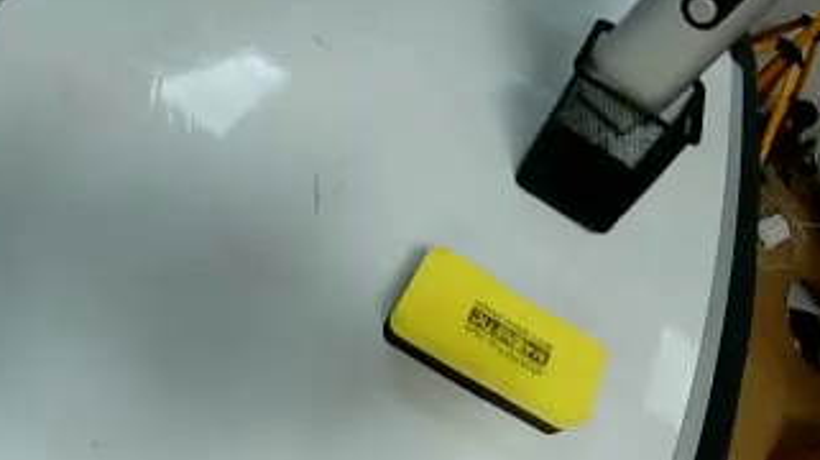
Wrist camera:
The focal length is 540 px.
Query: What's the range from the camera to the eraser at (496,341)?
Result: I'd say 26.6 centimeters.
